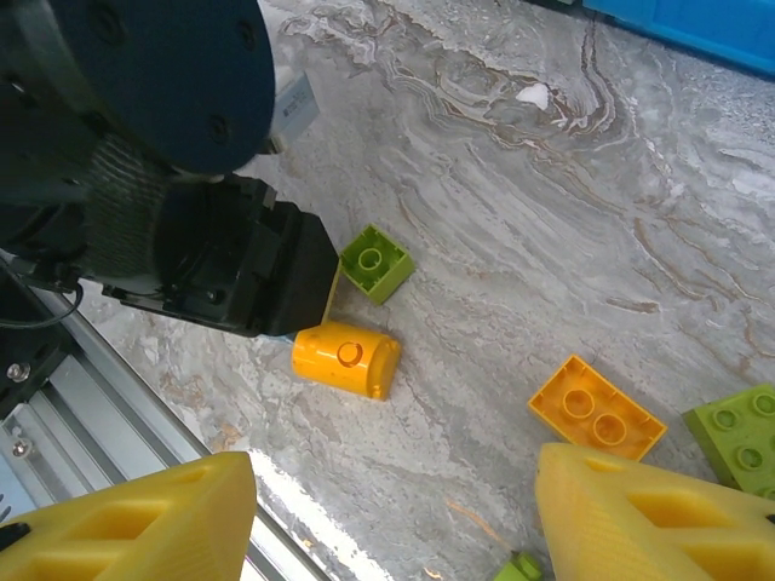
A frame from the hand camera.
Question: Turning the image 90 degrees clockwise, in which half would the orange lego at (x=587, y=412) land, top or bottom?
Answer: bottom

Question: To slip past the orange lego at (x=587, y=412) without contact, should the gripper travel along the right or left part of the frame?
Answer: left

